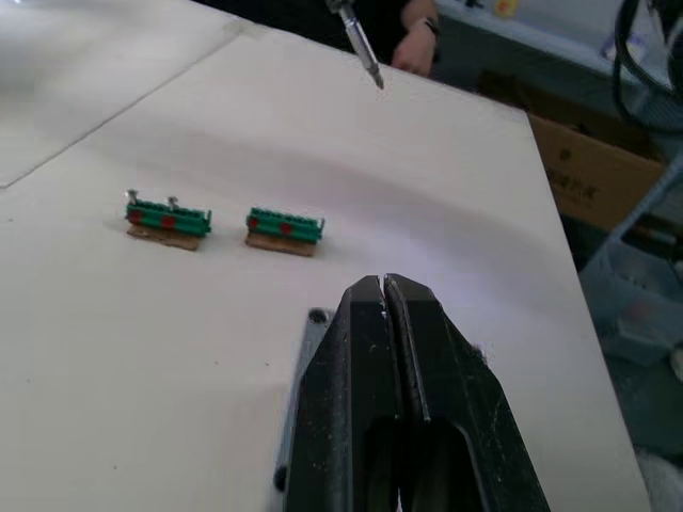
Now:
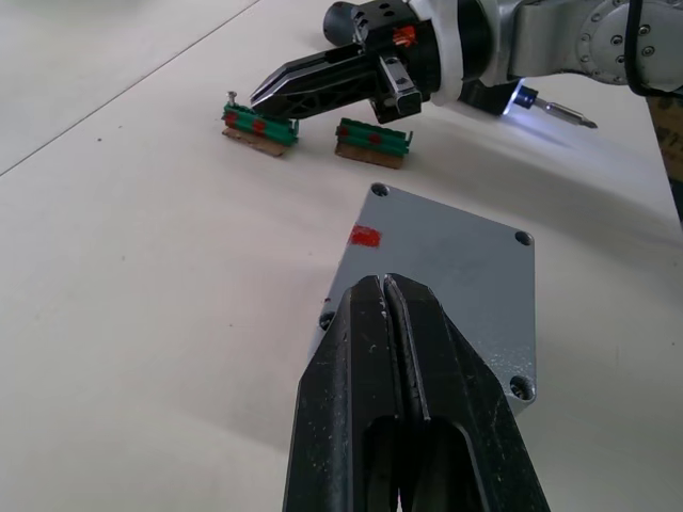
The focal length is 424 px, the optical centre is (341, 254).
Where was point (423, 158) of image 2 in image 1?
[336, 241]
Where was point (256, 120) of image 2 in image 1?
[165, 215]
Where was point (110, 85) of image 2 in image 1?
out of view
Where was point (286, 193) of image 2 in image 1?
[195, 293]
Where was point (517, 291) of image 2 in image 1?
hidden
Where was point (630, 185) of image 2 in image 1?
[531, 249]
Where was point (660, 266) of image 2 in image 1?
[564, 329]
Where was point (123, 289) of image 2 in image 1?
out of view
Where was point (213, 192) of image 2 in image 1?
[114, 300]
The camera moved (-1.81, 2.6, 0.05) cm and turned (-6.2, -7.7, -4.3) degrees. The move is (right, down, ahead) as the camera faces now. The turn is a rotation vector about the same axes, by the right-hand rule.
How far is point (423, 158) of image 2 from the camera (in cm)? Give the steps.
In image 1: (336, 241)
Lens distortion: small
With the camera's turn undone = (336, 241) rotated by (6.2, 7.7, 4.3) degrees = (396, 196)
Parallax in y = 196 - 158 = 38 px
Pixels from centre = 196 - 254 = -58 px
Depth = (focal length · move down - pixels from centre · move ahead) / parallax = (424 · 2.6 - (-58) · 0.05) / 38 = (1102.4 - (-2.9)) / 38 = 1105.3 / 38 = 29.1 cm
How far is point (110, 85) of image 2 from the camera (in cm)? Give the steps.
In image 1: out of view, so can't triangulate
Depth ≈ 28.1 cm
